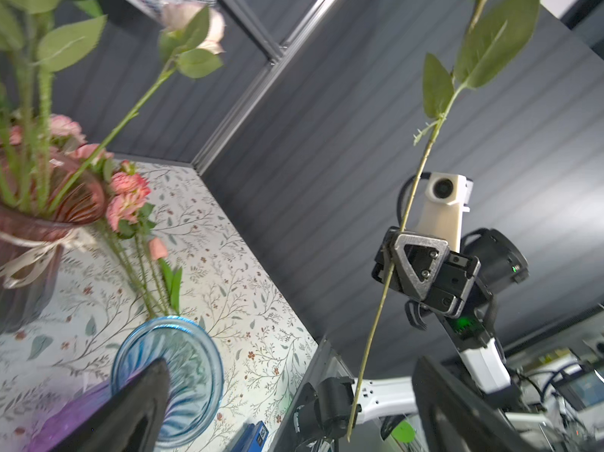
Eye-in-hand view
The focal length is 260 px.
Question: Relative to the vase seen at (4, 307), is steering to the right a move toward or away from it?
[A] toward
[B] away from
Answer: [B]

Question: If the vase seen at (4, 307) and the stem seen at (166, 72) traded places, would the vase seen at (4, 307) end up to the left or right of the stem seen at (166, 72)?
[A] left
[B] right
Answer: [B]

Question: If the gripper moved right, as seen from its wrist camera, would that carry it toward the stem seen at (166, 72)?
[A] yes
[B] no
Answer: [B]

